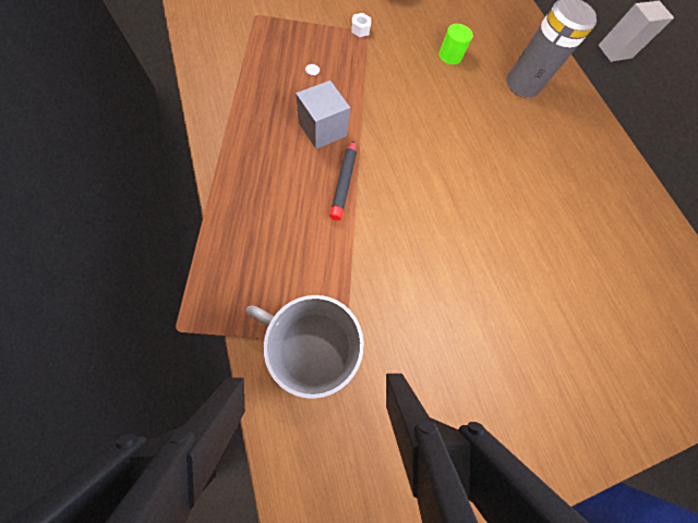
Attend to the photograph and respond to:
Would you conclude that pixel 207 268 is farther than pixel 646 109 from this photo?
No

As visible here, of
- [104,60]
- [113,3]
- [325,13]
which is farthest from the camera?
[113,3]

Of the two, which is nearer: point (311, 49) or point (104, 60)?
point (311, 49)

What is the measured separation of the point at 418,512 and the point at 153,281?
2.964 feet

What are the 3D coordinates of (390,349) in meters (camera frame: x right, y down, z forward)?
(0.052, 0.110, 0.370)

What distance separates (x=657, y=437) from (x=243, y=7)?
0.904m

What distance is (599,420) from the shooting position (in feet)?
1.207

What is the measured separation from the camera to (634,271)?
0.440m

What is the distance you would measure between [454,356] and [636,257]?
33.6 centimetres

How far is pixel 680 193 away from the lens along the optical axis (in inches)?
60.93

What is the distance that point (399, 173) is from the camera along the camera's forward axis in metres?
0.454

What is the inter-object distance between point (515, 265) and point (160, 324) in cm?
92.6

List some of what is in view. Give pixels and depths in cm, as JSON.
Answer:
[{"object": "nut", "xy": [361, 25], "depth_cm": 52.2}, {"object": "marker", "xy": [344, 183], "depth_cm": 41.6}, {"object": "mug", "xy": [311, 345], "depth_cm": 35.6}, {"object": "coin", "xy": [312, 70], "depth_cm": 49.8}, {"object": "can", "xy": [551, 46], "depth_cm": 44.9}, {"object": "cylinder", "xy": [455, 44], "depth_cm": 50.9}]

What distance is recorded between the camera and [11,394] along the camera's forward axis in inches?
16.00

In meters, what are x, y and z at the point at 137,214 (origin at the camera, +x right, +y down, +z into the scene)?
(-0.649, -0.146, 0.911)

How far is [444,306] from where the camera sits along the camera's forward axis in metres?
0.394

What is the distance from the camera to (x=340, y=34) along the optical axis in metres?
0.534

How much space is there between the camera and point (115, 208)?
0.791 m
